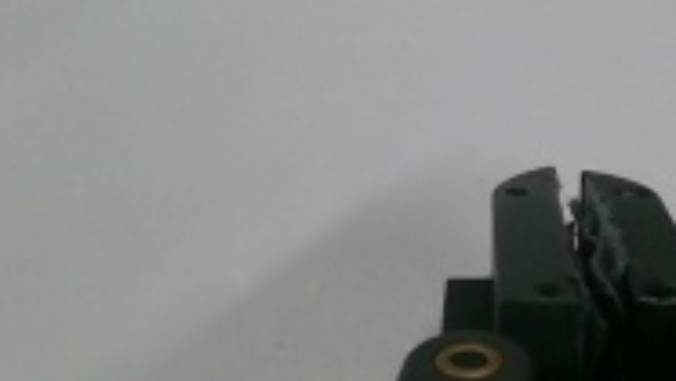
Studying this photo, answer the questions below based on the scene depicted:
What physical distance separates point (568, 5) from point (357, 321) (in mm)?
72

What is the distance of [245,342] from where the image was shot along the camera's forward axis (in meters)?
0.10

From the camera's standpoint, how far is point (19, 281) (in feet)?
0.34

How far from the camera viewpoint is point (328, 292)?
0.11 meters

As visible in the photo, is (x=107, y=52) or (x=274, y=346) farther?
(x=107, y=52)

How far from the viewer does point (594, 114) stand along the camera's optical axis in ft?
0.41

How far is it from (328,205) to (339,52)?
2.8 cm

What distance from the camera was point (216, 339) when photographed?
0.10m

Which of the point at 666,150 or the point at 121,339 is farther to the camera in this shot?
the point at 666,150

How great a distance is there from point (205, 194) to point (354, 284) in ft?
0.08

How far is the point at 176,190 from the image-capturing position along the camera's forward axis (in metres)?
0.11

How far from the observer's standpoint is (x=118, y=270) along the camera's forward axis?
0.350 feet

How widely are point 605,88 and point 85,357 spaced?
0.290ft

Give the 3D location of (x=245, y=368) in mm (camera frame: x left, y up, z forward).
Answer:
(11, -22, 101)

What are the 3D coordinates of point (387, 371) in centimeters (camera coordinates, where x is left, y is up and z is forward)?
(-0.7, -2.3, 10.2)

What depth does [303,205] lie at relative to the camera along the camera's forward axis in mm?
114

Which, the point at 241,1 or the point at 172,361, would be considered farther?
the point at 241,1

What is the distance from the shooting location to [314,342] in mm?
103

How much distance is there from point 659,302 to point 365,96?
0.217 feet

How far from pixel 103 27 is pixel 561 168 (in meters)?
0.07

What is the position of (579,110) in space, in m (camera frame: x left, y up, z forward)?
(-0.040, 0.013, 0.126)
